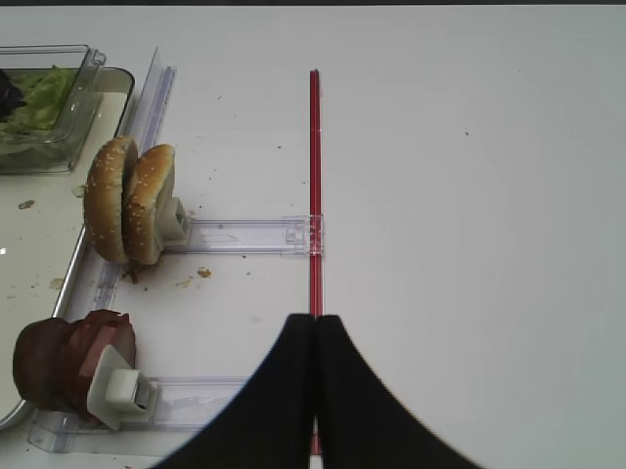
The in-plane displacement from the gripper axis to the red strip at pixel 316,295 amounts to 2 mm right and 118 mm down.
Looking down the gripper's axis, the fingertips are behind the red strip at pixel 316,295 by 209 mm.
